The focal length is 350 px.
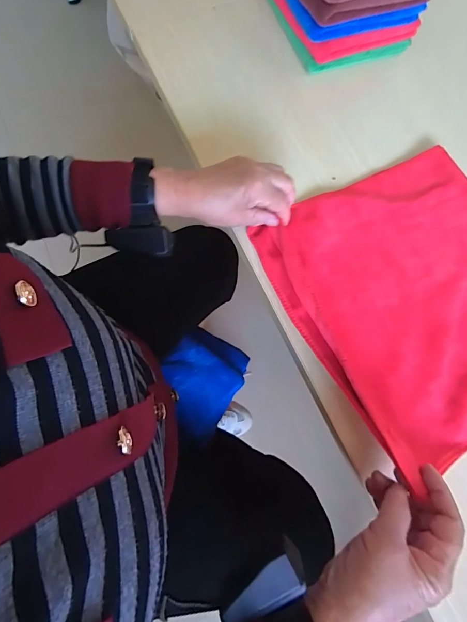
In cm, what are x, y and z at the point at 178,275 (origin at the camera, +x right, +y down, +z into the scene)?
(-9.4, -6.9, 57.3)

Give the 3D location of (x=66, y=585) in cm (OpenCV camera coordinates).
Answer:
(-7.5, 11.7, 17.3)

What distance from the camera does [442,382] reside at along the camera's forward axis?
41.2 centimetres

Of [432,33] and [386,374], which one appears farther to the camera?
[432,33]

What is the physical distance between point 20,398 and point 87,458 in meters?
0.051

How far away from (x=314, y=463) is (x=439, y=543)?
780 mm

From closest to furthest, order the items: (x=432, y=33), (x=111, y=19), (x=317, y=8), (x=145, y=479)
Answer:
(x=145, y=479) → (x=317, y=8) → (x=432, y=33) → (x=111, y=19)

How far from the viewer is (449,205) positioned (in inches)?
17.65

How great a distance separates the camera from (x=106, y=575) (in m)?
0.196

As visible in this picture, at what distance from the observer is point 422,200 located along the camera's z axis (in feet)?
1.451

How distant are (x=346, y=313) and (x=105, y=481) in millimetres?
294

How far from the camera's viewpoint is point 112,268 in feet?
1.750

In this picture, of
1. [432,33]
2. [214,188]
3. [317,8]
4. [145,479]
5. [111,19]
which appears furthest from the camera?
[111,19]

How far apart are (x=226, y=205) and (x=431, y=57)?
0.464m

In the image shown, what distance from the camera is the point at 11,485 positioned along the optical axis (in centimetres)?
16.7

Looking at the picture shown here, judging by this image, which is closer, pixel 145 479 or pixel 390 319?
pixel 145 479

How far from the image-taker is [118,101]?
1.707 m

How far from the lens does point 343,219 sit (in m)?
0.424

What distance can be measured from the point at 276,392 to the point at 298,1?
1.021m

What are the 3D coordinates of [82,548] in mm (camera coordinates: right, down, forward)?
(-74, 110, 186)

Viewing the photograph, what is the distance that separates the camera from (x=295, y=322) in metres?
0.394

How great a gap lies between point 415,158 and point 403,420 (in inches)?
13.03

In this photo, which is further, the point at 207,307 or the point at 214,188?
the point at 207,307
